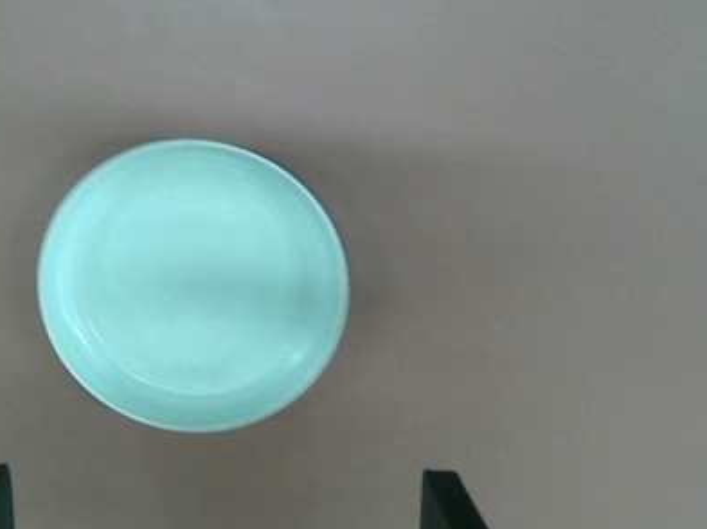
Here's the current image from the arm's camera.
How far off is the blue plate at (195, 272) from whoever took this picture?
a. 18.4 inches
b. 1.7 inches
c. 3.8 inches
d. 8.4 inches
a
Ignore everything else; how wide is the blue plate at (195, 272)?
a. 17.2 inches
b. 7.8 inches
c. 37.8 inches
b
